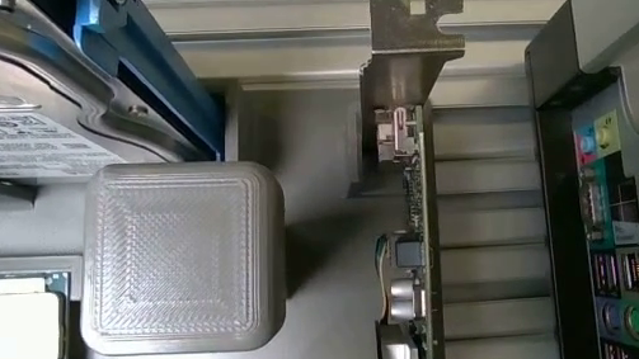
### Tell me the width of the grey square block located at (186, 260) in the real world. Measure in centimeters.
About 2.9 cm across.

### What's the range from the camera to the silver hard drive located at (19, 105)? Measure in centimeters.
The depth is 11.0 cm.

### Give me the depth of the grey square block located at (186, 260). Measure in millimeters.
Around 72 mm.

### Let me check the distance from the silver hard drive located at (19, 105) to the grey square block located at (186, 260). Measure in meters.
0.071 m or so.

